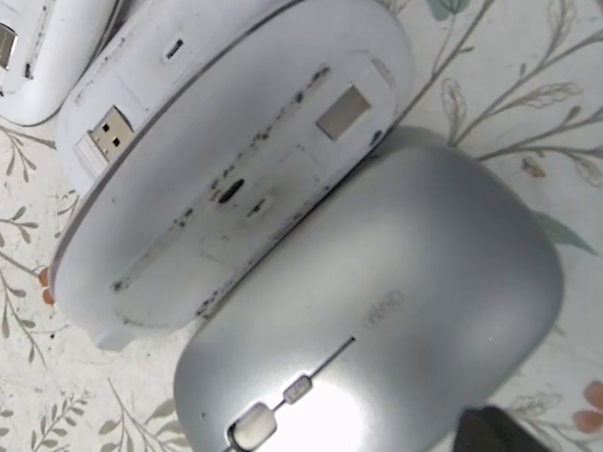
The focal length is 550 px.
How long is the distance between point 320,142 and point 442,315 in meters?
0.049

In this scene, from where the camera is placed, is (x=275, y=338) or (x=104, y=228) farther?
(x=275, y=338)

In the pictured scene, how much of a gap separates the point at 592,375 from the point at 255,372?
0.279 ft

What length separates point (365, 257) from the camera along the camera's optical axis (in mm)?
148

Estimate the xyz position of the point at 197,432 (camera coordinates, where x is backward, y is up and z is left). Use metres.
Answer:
(-0.168, -0.055, 0.032)

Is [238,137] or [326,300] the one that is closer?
[238,137]

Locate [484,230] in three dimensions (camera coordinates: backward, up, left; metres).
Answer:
(-0.146, 0.000, -0.043)

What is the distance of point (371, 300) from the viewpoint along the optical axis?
0.148 meters

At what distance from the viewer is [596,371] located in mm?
162

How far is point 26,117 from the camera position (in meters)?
0.176

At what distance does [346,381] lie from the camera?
0.150m

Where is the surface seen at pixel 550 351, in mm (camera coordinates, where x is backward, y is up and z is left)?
(-164, -28, -63)

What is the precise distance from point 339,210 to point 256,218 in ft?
0.073

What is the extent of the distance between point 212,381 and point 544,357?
0.089m

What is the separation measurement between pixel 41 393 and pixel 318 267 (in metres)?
0.117

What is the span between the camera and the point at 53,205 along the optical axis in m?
0.194

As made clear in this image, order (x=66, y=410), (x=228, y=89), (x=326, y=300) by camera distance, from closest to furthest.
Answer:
(x=228, y=89) → (x=326, y=300) → (x=66, y=410)

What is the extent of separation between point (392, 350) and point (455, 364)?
1.5 cm

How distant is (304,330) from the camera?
151mm

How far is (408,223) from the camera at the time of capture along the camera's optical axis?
14.6cm

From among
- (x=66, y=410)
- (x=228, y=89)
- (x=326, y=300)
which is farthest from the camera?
(x=66, y=410)

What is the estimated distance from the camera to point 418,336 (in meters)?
0.148

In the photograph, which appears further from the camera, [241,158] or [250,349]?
[250,349]
